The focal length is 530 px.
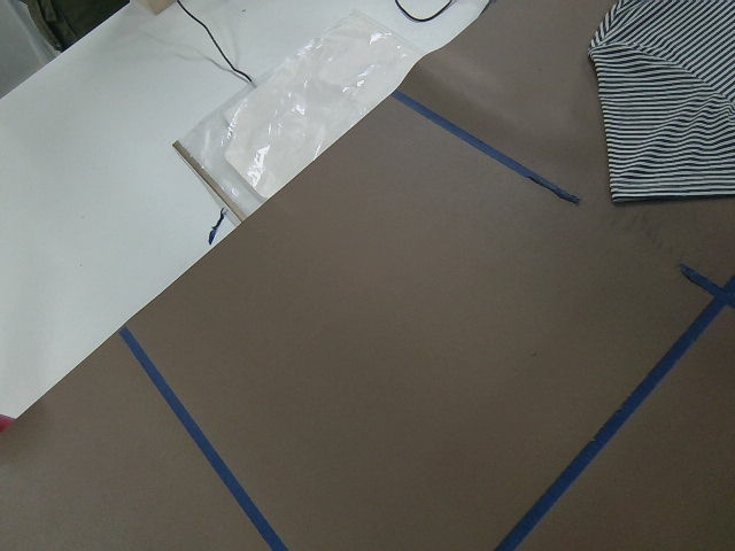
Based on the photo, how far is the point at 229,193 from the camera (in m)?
0.752

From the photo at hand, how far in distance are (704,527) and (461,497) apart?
0.171 metres

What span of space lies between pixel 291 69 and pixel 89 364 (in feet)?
1.766

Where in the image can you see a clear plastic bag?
(304, 103)

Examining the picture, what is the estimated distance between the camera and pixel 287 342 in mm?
511

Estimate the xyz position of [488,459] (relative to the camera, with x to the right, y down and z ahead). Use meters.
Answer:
(0.096, 0.145, 0.427)

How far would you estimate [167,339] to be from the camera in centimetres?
54.1

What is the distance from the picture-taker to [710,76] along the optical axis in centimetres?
54.5

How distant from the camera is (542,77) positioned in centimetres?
59.2

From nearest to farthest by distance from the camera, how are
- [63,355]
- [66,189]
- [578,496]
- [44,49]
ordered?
1. [578,496]
2. [63,355]
3. [66,189]
4. [44,49]

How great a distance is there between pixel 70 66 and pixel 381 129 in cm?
70.5

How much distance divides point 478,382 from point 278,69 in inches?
24.51

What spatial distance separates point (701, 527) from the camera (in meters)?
0.377

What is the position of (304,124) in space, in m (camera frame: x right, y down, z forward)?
(-0.092, -0.226, 0.782)

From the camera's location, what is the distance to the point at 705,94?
536mm

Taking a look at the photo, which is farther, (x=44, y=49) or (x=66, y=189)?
(x=44, y=49)

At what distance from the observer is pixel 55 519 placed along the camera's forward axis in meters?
0.480

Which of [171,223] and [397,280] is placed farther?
[171,223]
